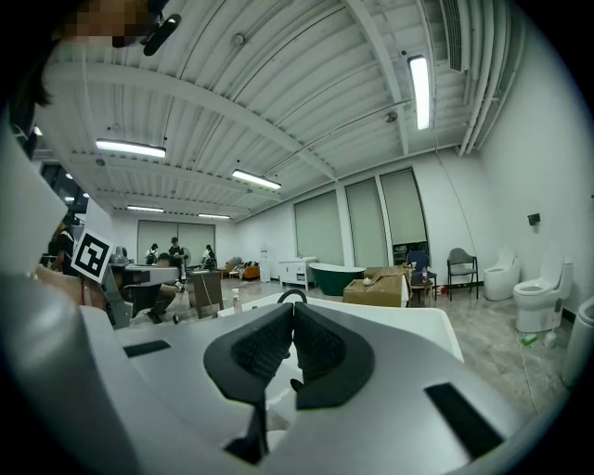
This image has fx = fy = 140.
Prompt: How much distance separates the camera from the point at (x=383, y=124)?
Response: 1.72m

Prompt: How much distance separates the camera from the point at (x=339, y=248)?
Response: 3.48m

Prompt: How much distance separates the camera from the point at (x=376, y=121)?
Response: 1.69m

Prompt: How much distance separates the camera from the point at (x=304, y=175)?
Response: 3.46m

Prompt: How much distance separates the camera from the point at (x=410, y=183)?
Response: 2.40m

